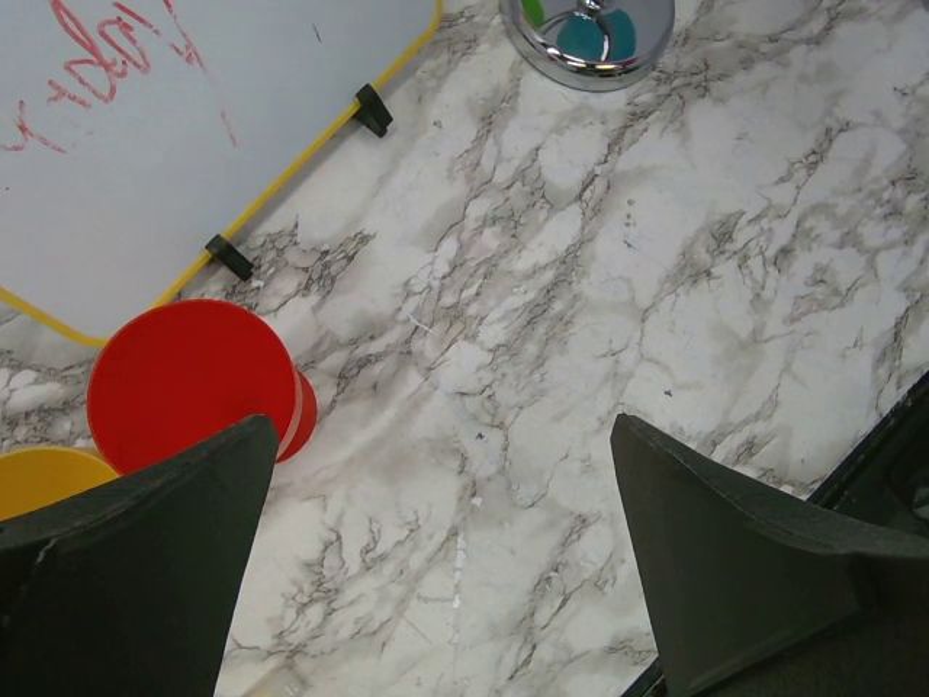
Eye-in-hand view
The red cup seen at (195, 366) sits 17.0 centimetres from the gripper's fingertips.
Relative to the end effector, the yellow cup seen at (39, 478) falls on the left.
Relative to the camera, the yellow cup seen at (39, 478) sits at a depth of 23.1 centimetres.
